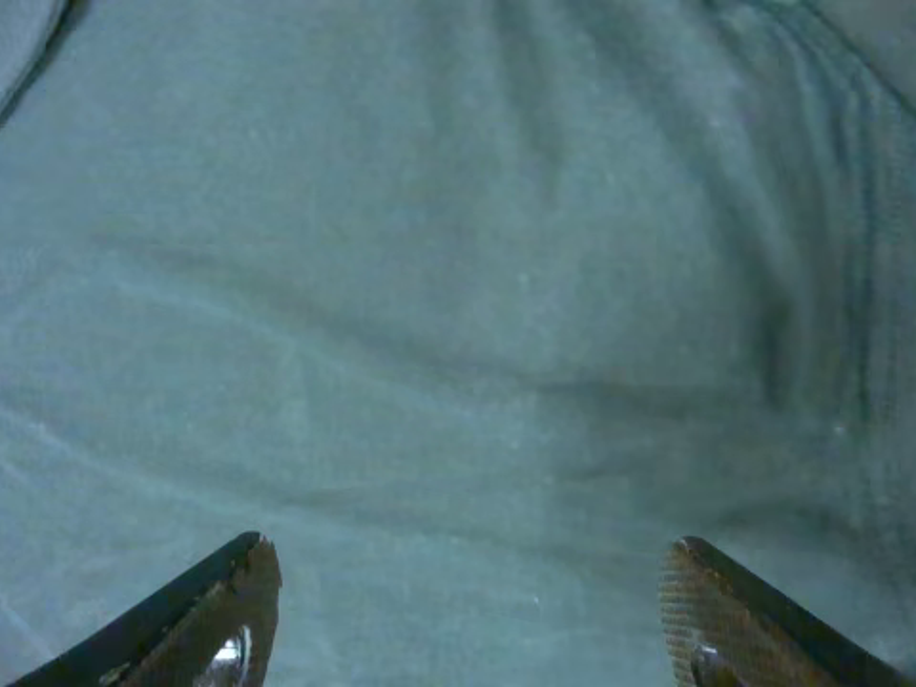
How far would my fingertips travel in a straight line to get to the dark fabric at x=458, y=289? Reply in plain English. The dark fabric at x=458, y=289 sits 6 in from the gripper's fingertips.
